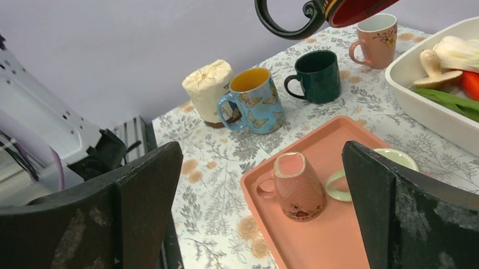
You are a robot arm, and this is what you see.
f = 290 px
L/R offset to the blue butterfly mug from the tips?
left: 1.2 cm
What's the remaining forward stroke to the blue butterfly mug?
28.9 cm
